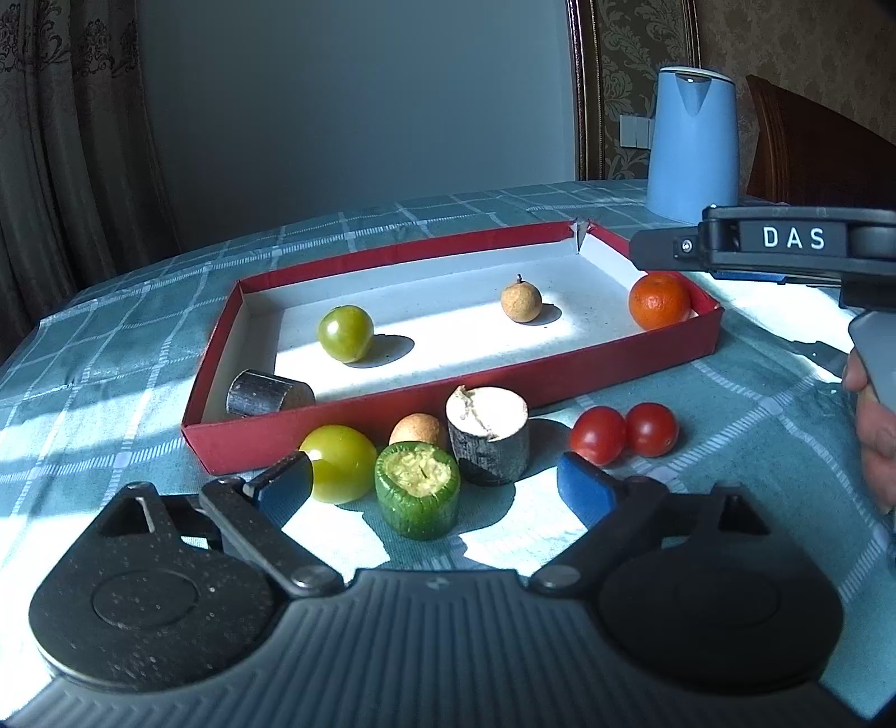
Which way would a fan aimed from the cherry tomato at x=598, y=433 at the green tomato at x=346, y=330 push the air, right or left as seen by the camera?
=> left
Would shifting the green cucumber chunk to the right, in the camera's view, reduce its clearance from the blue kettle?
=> yes
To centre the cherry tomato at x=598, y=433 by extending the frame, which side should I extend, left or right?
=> right
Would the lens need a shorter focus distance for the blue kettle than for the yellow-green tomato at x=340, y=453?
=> no
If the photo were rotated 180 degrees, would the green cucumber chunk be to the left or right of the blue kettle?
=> right
